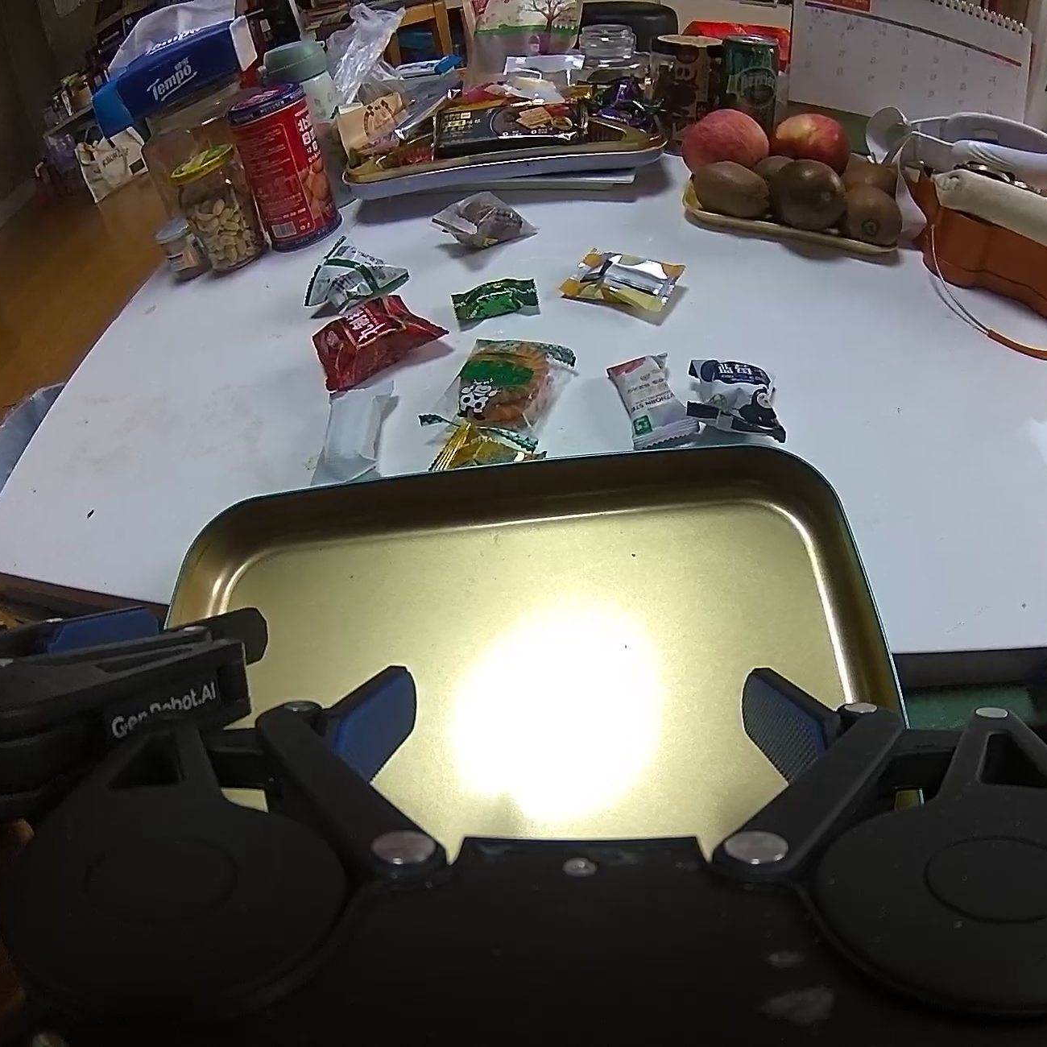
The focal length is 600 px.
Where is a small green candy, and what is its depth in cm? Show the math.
Pixel: (495, 300)
Edges: (454, 311), (537, 291)
Size in pixels = √((537 − 454)² + (311 − 291)²) = 85 px
Real size ≈ 5.9 cm
Distance = focal length × real size / size in pixels = 600 × 5.9 / 85 = 41.6 cm
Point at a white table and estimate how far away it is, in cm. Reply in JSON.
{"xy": [929, 420], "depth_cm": 32.5}
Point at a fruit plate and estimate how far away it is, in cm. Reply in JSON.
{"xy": [783, 233], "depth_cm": 44.5}
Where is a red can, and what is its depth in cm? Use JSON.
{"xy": [286, 168], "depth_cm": 42.1}
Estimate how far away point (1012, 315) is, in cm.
39.0
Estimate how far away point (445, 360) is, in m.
0.372
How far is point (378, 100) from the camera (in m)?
0.494
